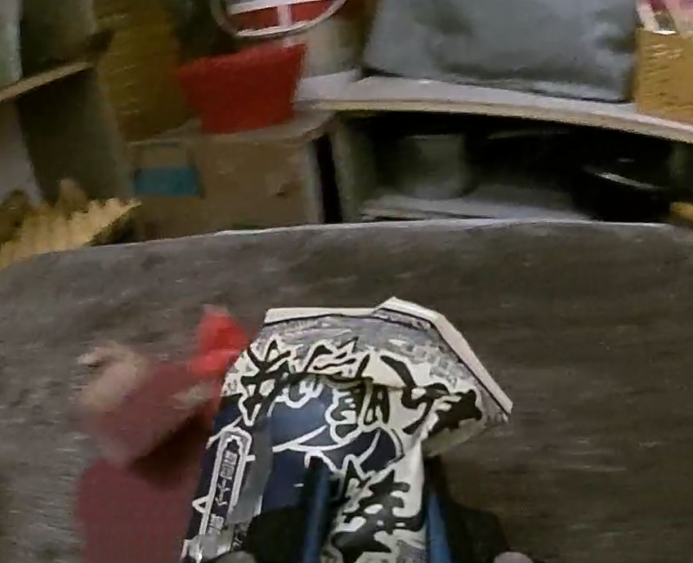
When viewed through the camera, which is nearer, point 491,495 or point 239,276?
point 491,495

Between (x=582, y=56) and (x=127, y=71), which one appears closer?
(x=582, y=56)

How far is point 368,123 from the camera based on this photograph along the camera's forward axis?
2.826 feet

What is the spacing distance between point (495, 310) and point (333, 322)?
8.28 inches

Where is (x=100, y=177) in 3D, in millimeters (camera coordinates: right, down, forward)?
(-440, -195, 814)

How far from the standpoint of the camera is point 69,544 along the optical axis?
204 mm

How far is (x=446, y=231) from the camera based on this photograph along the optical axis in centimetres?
42.6

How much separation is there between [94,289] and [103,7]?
62.1 centimetres

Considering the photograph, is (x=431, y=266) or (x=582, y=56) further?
(x=582, y=56)

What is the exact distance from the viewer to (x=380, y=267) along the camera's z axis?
38.9cm

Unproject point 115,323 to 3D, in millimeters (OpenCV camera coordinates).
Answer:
(-183, 29, 369)

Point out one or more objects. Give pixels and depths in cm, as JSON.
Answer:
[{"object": "white-and-blue printed snack wrapper", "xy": [362, 408], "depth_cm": 12.2}, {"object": "low shelf", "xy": [534, 154], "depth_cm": 87.2}, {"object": "table", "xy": [615, 375], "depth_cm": 26.1}]

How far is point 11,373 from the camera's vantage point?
0.331 meters

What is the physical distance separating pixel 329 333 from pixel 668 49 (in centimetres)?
72.2

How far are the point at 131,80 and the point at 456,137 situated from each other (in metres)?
0.598

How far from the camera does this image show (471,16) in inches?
28.47

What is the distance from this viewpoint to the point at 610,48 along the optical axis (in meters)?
0.632

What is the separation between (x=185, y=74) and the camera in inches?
30.02
